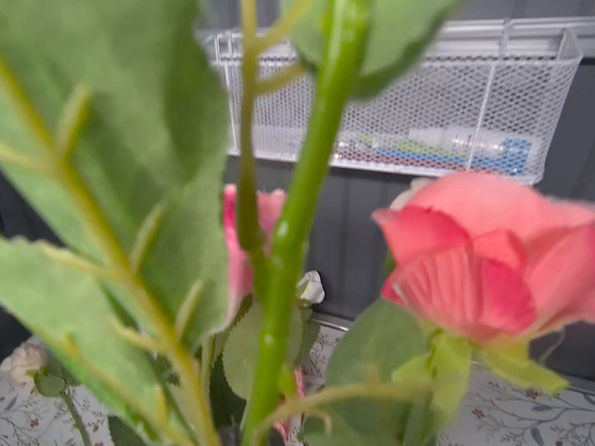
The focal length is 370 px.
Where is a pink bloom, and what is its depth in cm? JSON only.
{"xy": [508, 257], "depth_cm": 11.9}
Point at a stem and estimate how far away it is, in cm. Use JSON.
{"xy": [321, 122], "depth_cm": 5.6}
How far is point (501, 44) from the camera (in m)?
0.39
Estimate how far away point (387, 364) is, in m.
0.14
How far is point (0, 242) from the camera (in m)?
0.07
